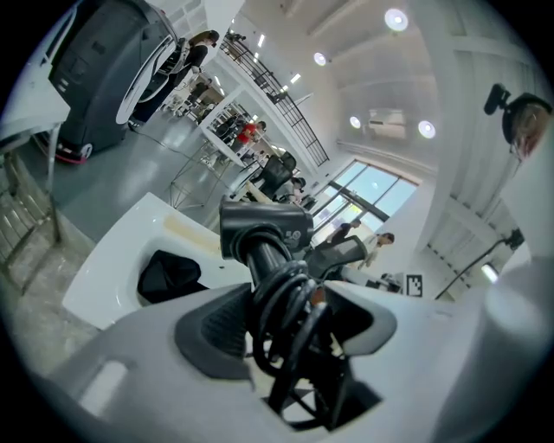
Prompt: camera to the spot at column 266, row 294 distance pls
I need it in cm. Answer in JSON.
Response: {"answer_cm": 9}

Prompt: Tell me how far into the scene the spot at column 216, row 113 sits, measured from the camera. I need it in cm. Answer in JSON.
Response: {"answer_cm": 385}

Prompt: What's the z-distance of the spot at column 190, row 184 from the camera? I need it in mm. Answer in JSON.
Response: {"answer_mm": 1457}

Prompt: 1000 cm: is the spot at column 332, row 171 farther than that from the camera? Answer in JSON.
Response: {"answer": false}

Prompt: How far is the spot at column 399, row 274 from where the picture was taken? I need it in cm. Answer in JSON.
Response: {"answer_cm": 21}

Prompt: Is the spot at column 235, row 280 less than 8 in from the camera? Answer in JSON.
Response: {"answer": false}

